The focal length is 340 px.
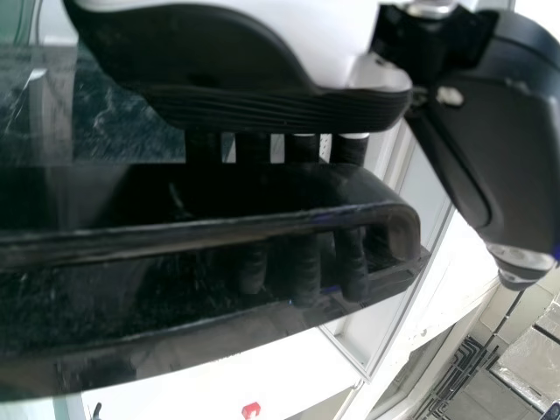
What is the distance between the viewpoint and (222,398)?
1.447m

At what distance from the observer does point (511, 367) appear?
2396mm

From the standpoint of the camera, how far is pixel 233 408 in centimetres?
148.3

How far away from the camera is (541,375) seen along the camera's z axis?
2.139 m

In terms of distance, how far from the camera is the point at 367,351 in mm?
1050

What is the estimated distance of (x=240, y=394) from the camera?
149.1 centimetres
